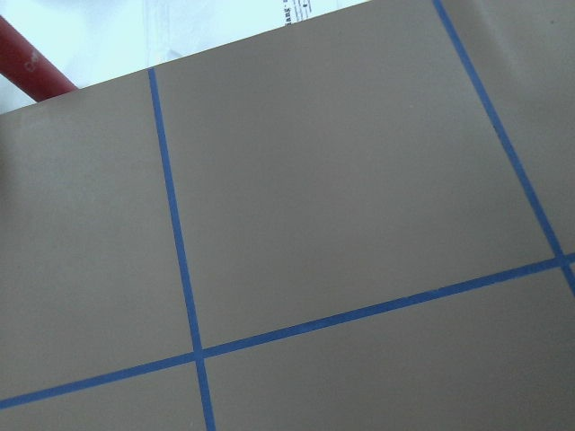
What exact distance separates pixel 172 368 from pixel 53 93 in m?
0.44

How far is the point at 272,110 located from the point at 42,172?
0.32 meters

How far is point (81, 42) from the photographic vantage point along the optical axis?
667 millimetres

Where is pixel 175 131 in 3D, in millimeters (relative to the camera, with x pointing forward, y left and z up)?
(548, 147, 113)

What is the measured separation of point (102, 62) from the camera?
2.116ft

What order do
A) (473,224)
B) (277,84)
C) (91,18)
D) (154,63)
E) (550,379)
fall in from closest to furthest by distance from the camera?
(550,379) < (473,224) < (277,84) < (154,63) < (91,18)

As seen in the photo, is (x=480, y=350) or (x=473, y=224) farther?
(x=473, y=224)

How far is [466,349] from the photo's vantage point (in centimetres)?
42.0

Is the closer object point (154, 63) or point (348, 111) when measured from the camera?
point (348, 111)

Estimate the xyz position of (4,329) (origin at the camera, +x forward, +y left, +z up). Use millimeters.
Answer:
(500, 341, -135)

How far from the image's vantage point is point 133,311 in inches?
19.05

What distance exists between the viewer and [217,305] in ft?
1.55

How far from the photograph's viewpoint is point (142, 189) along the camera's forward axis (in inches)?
20.86

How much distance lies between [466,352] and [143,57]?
59.2 centimetres

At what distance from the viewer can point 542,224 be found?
0.45m

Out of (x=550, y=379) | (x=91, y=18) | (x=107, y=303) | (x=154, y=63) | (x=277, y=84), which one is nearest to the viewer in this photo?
(x=550, y=379)

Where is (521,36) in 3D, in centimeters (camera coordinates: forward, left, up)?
(51.8, -29.1, 22.7)

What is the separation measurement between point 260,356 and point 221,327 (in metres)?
0.05

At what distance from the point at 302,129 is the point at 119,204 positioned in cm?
24.8

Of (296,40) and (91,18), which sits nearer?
(296,40)

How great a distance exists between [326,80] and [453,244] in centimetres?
25.8

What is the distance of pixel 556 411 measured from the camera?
393 millimetres

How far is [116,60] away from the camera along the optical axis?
642mm
